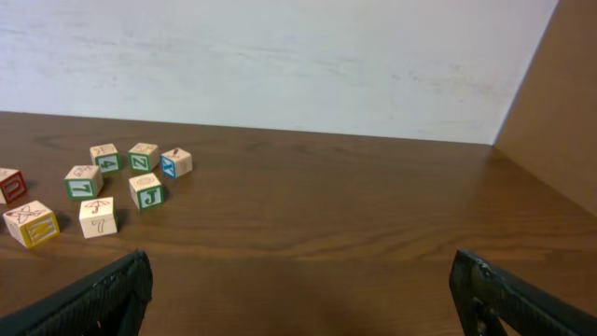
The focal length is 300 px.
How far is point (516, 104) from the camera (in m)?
0.646
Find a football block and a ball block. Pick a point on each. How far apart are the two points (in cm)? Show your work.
Football block: at (15, 185), depth ≈ 34.9 cm
Ball block: at (32, 223), depth ≈ 28.9 cm
Difference in the image plane ≈ 7.9 cm
Depth difference = 34.9 - 28.9 = 6.0 cm
Total distance = √(difference in the image plane² + depth difference²) = √(7.9² + 6.0²) = 9.9 cm
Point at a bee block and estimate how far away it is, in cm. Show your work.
Position in the image: (145, 186)
Edges: (142, 175), (151, 206)
Apparent size = √((151 - 142)² + (206 - 175)²) = 32 px
True size ≈ 3.9 cm
Distance = focal length · true size / apparent size = 300 · 3.9 / 32 = 36.6 cm
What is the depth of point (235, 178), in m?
0.445
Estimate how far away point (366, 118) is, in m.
0.630
